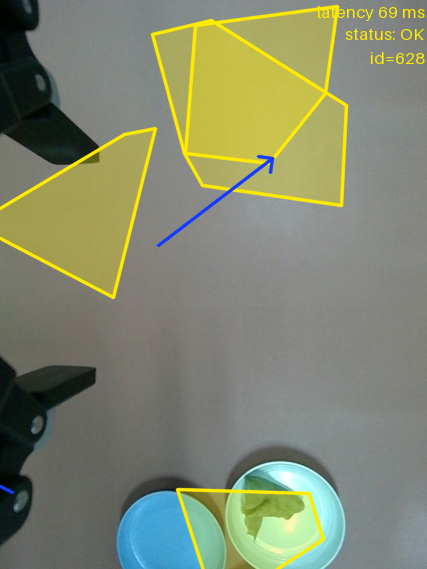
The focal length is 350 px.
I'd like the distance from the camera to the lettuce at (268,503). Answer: ~583 mm
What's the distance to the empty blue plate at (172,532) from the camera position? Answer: ~619 mm
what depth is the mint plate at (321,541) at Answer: ~582 mm
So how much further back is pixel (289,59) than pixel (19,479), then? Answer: ~504 mm
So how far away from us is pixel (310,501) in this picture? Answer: ~591 mm
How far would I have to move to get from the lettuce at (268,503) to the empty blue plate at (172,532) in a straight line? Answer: ~188 mm
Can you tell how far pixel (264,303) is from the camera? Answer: ~606 mm
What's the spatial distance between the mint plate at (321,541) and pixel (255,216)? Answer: ~570 mm
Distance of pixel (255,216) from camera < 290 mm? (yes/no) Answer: No
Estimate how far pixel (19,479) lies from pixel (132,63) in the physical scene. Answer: ~722 mm
